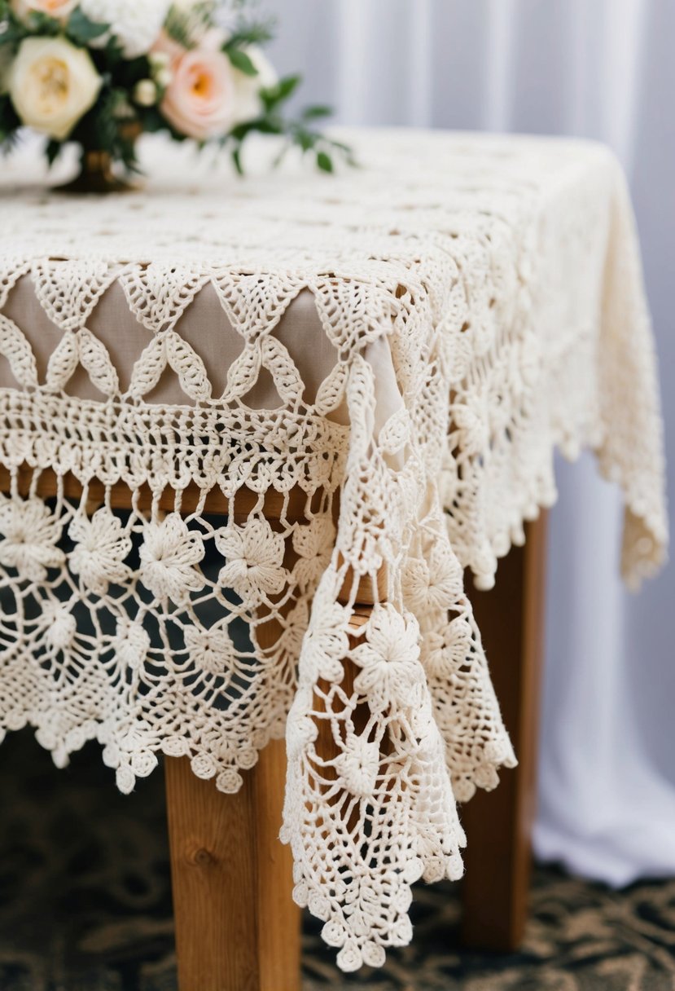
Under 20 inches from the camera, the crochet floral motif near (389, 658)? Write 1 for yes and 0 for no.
0
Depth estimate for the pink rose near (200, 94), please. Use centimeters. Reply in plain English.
The camera sees the pink rose near (200, 94) at a depth of 150.6 centimeters.
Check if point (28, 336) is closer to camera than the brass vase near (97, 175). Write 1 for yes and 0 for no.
1
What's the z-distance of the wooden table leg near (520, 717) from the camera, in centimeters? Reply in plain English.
Seen from the camera, the wooden table leg near (520, 717) lies at a depth of 177.9 centimeters.
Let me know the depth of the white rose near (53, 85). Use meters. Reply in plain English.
The distance between the lens and the white rose near (53, 85) is 1.419 meters.
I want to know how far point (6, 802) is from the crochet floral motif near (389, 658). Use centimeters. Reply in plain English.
Point (6, 802) and the crochet floral motif near (389, 658) are 112.3 centimeters apart.
